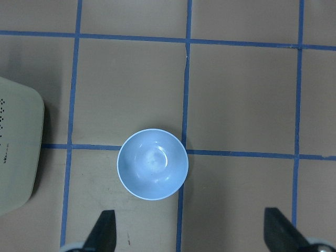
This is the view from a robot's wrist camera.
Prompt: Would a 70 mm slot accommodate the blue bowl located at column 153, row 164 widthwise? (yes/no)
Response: no

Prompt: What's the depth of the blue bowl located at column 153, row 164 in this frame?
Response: 505 mm

